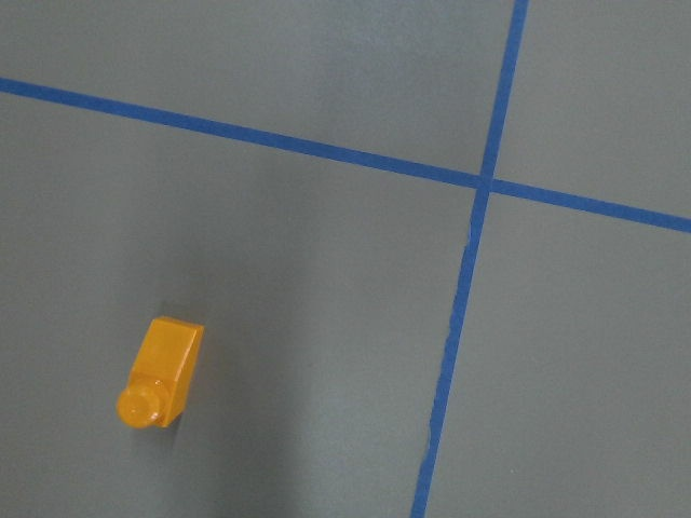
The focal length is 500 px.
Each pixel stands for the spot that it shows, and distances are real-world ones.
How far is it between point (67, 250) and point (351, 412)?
9.15 inches

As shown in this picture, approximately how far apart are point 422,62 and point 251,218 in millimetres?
166

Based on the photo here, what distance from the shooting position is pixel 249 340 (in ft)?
1.168

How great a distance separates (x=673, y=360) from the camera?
359 mm

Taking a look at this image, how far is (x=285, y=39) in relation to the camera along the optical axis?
0.356 m

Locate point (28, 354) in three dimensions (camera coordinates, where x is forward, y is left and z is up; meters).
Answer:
(0.354, 0.226, -0.069)

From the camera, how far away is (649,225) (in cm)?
35.9

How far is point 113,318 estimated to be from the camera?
35.5cm

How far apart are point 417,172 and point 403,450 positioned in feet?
0.654

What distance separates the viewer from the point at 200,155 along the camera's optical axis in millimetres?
355

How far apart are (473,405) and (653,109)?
0.819ft

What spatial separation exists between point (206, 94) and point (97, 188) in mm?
102

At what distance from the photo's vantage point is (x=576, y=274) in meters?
0.358

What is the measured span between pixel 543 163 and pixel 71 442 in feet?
1.284

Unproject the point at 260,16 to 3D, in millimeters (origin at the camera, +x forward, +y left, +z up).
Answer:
(356, 61, 172)

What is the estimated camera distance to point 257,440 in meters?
0.356

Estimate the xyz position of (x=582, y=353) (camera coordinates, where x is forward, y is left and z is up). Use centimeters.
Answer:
(35.8, -16.9, -6.9)

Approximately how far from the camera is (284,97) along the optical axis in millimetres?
356
